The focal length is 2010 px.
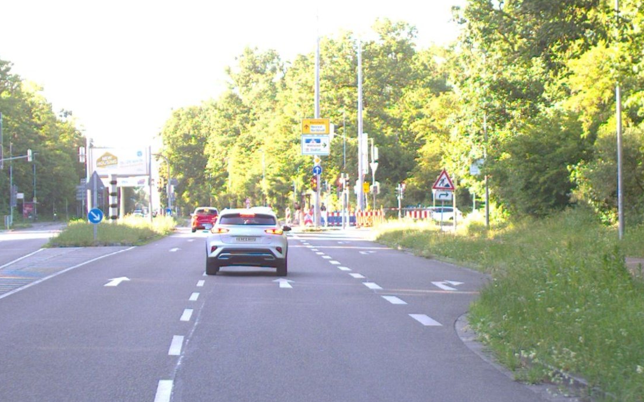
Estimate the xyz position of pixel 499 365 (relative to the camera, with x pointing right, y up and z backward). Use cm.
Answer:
(173, -160, -1960)

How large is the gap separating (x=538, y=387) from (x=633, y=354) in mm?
1613

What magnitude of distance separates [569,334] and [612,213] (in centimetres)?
5274

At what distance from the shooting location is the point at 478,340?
77.1ft

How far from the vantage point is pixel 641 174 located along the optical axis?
6144 cm

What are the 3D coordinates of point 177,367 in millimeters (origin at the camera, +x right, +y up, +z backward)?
(-1345, -1537, -18688)

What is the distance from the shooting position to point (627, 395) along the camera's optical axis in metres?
14.2

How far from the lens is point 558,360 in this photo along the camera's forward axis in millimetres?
18091

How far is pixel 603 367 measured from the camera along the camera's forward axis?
53.1 ft

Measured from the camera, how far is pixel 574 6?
122ft

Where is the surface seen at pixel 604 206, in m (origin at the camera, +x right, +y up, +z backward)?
(9.79, -0.20, -69.64)

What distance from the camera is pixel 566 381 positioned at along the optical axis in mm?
17940

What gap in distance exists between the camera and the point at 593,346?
17460 mm

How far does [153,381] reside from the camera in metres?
17.2
